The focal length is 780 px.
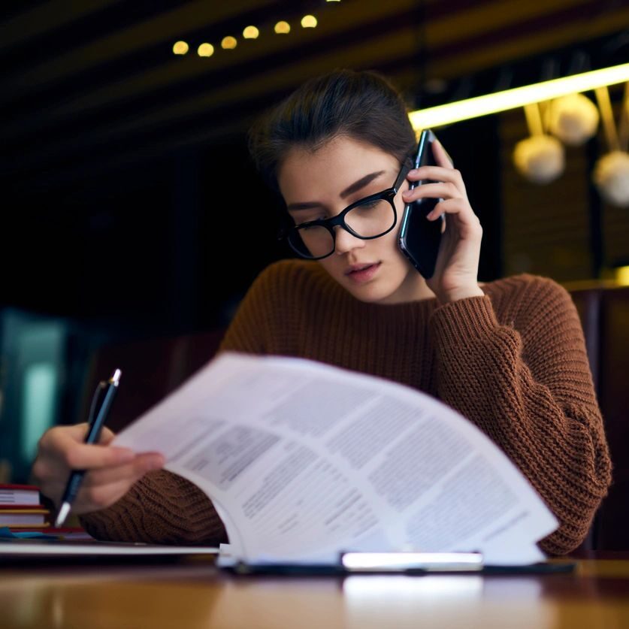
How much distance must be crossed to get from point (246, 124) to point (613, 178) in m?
2.82

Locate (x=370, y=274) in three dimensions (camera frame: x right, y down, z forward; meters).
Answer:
(0.09, -0.07, 1.31)

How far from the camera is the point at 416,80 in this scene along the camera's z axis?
16.5ft

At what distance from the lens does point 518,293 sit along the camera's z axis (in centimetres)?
142

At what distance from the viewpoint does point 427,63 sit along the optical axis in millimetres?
4973

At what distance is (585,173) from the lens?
605cm

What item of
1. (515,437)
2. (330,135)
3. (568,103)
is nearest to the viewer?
(515,437)

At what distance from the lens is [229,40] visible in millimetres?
4582

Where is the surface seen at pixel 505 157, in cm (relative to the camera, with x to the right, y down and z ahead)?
(156, -129, 639)

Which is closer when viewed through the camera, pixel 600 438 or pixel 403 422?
pixel 403 422

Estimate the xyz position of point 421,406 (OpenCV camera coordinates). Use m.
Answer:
(0.08, 0.07, 0.61)

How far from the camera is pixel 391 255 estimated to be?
1312 mm

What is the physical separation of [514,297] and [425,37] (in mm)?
3554

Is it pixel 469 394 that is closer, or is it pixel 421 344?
pixel 469 394

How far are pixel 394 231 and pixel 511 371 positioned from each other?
0.36 meters

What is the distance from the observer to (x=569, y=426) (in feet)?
3.40

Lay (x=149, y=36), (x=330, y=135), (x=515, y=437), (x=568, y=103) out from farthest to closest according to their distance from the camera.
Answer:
1. (x=149, y=36)
2. (x=568, y=103)
3. (x=330, y=135)
4. (x=515, y=437)

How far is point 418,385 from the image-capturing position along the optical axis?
4.72 feet

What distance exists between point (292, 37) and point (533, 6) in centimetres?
136

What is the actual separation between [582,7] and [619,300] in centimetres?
322

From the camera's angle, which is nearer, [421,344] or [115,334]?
[421,344]

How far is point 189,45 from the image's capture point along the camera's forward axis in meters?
4.66

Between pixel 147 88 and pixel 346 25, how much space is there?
155 cm
